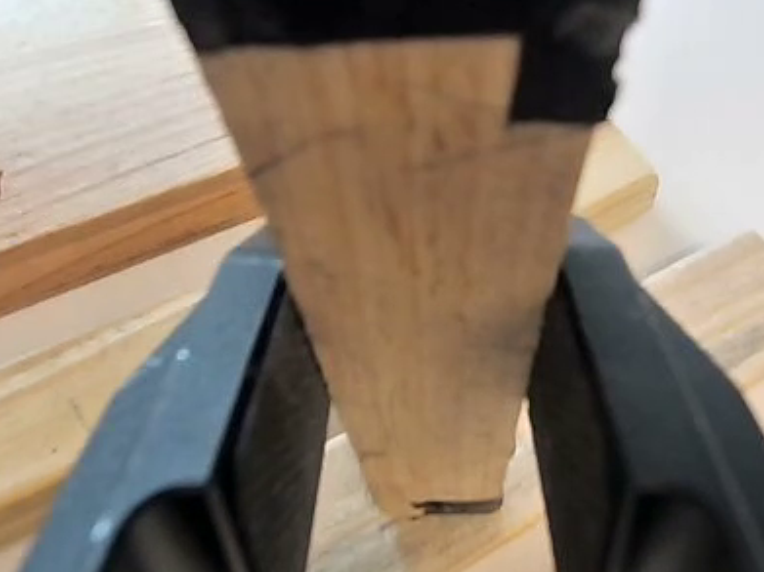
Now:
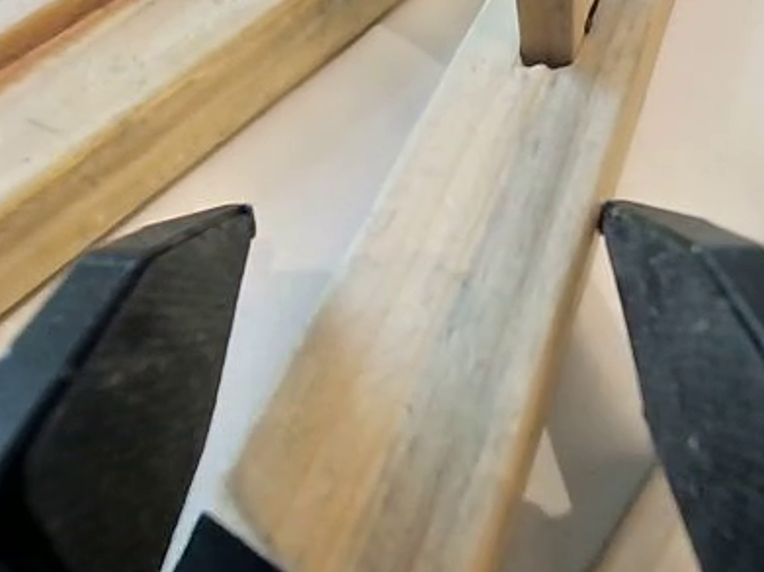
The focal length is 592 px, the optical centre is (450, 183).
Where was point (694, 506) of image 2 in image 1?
on the gripper
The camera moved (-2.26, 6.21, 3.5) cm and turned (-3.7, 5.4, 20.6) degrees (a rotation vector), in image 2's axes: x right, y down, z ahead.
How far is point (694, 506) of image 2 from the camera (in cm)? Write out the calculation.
Same point in image 1: it moves with the camera, so can't triangulate
Depth: about 6.9 cm
